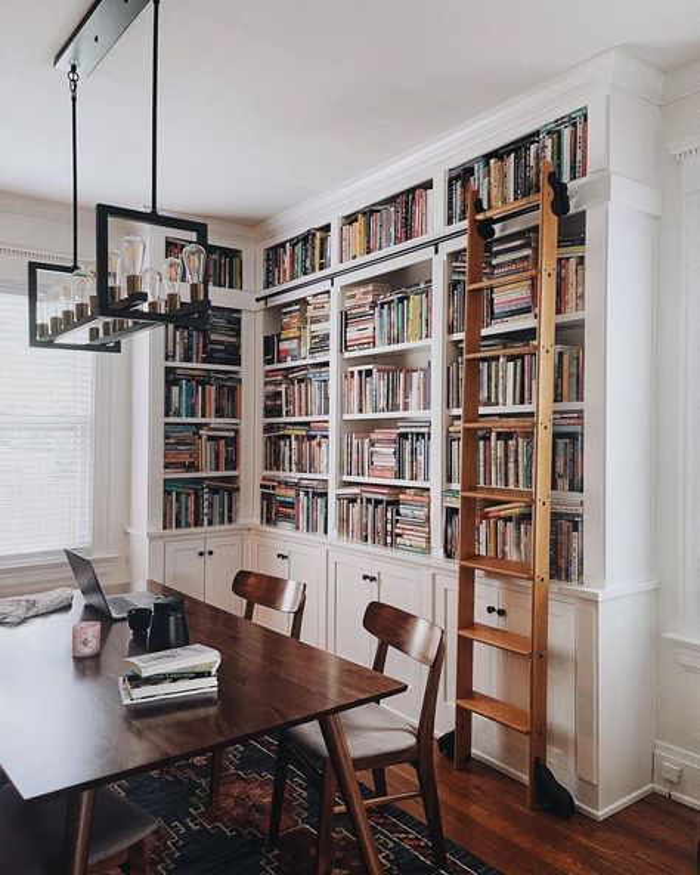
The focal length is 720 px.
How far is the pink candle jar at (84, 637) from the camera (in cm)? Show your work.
Endpoints: (86, 620), (86, 658)
Physical size ~ 11.7 cm
Apparent size = 658 - 620 = 38 px
Distance from the camera = focal length * physical size / apparent size = 720 * 11.7 / 38 = 221.7 cm
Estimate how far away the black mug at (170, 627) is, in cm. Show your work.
Endpoints: (169, 596), (169, 650)
Physical size ~ 16.2 cm
Apparent size = 650 - 596 = 54 px
Distance from the camera = focal length * physical size / apparent size = 720 * 16.2 / 54 = 216.0 cm
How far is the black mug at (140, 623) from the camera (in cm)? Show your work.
Endpoints: (138, 607), (138, 635)
Physical size ~ 9.6 cm
Apparent size = 635 - 607 = 28 px
Distance from the camera = focal length * physical size / apparent size = 720 * 9.6 / 28 = 246.9 cm
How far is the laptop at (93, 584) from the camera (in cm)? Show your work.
Endpoints: (64, 550), (156, 599)
Physical size ~ 38.7 cm
Apparent size = sqrt((156 - 64)**2 + (599 - 550)**2) = 104 px
Distance from the camera = focal length * physical size / apparent size = 720 * 38.7 / 104 = 267.9 cm
